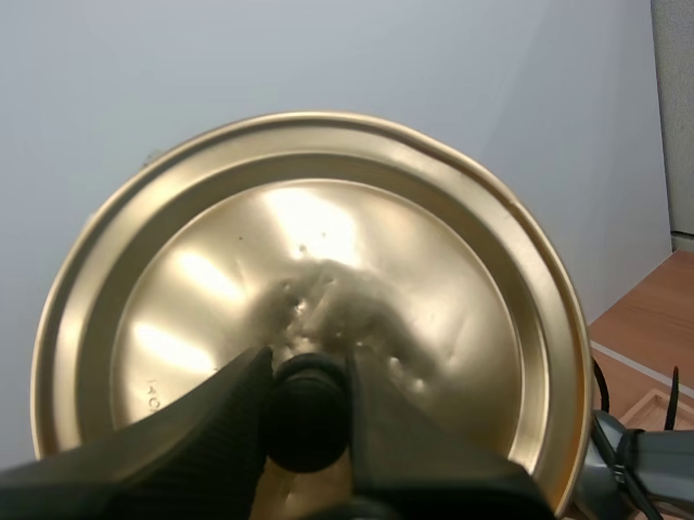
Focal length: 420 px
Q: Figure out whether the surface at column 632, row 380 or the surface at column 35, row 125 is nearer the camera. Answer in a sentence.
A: Weighing the surface at column 35, row 125 against the surface at column 632, row 380 for camera distance, the nearer is the surface at column 35, row 125.
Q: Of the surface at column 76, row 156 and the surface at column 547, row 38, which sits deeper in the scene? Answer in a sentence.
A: Of the two, the surface at column 76, row 156 and the surface at column 547, row 38, the farther is the surface at column 547, row 38.
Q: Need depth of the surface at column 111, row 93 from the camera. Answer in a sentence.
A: The distance from the camera to the surface at column 111, row 93 comes out to 33.0 centimeters.
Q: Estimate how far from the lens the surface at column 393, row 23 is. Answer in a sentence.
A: Looking through the camera, the surface at column 393, row 23 is about 42.1 centimeters away.
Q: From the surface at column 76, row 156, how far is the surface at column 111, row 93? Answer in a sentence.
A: In the real scene, the surface at column 76, row 156 and the surface at column 111, row 93 are separated by 5.7 centimeters, point to point.
